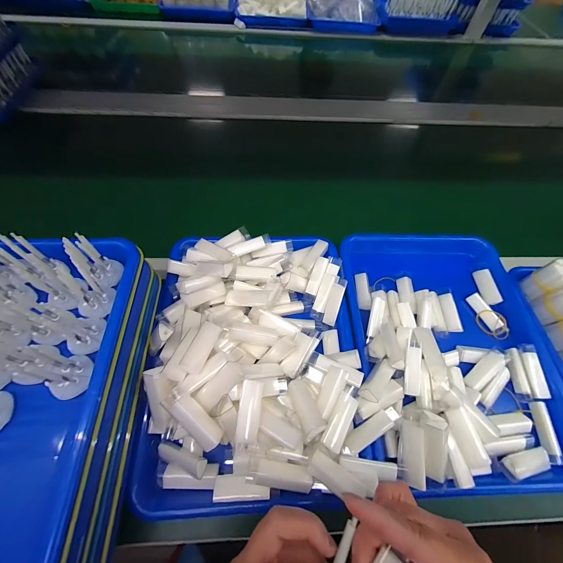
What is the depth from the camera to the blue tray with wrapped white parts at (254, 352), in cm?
31.7
